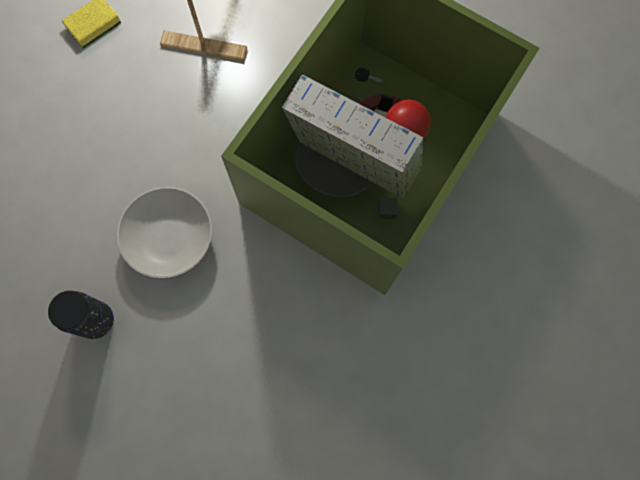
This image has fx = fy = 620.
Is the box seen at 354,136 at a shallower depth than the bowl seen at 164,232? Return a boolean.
True
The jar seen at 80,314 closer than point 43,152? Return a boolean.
True
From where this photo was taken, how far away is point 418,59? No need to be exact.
112 cm.
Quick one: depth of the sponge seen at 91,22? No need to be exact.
115 cm.
